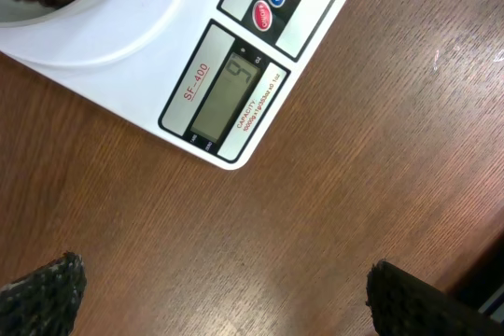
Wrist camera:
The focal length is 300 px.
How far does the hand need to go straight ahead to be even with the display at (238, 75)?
11.4 cm in the pointing direction.
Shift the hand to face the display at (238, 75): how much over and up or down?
Shift it 0.4 cm to the right and 4.3 cm up.
